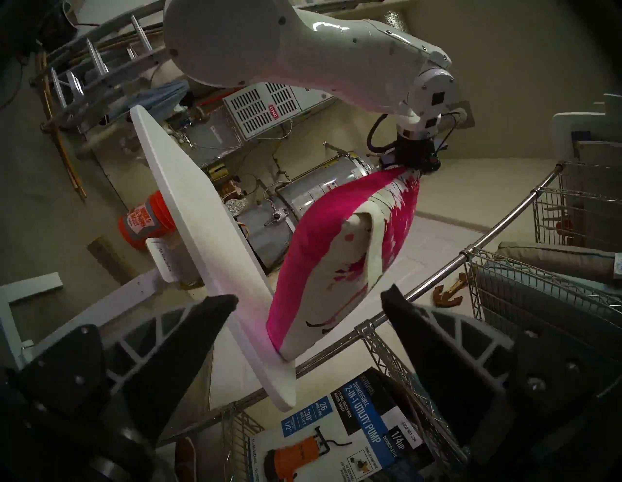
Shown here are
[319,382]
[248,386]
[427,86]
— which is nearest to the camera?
[427,86]

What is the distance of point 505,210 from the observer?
1.42 meters

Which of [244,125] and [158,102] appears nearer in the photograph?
[158,102]

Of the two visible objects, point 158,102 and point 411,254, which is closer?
point 158,102

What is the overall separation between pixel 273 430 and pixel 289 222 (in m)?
1.72

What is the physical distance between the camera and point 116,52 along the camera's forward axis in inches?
47.95

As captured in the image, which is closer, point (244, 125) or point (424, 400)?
point (424, 400)

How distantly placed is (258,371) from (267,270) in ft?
6.37

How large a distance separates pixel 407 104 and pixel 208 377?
1712 mm

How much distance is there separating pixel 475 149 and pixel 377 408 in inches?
111.12

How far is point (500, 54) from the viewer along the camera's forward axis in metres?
1.46

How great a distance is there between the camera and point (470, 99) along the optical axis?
2.02 m

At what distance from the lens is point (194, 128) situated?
5.841ft

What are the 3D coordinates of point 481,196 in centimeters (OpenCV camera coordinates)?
(136.6, -30.2, 171.1)

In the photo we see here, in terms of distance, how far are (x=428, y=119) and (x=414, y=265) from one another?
129.0 centimetres

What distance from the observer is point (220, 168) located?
1.95 meters

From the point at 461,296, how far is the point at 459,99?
2.15m

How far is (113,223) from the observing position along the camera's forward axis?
1346 mm

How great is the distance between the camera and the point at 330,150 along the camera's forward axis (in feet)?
8.65

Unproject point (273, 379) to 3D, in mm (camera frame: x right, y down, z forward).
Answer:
(-53, 226, 352)

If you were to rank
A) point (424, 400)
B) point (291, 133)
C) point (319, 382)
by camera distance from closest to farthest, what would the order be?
point (424, 400) → point (319, 382) → point (291, 133)

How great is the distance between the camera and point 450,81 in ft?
0.98

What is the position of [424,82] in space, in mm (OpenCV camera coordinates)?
(163, -213, 297)
